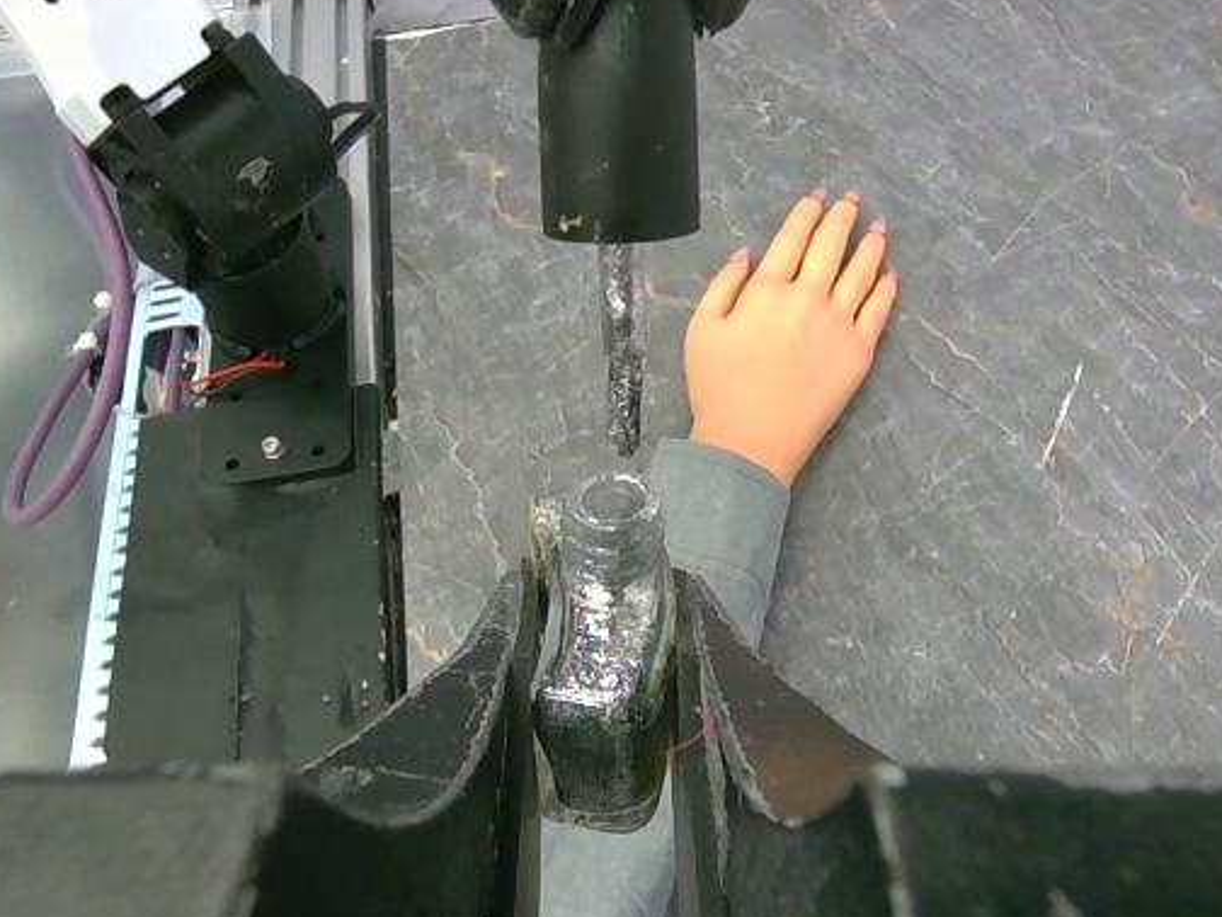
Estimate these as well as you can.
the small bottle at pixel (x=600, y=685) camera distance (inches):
4.3
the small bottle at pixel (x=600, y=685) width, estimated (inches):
0.6
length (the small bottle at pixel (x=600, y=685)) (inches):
1.8
